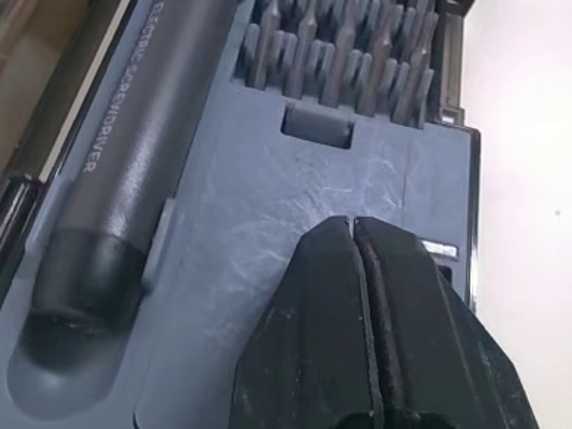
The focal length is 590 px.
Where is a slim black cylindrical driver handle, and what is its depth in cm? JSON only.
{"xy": [87, 282], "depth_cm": 9.0}
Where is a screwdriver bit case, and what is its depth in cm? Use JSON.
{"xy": [333, 115], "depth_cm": 12.2}
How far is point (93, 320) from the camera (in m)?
0.090
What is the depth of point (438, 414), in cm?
5.5
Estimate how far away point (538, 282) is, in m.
0.127
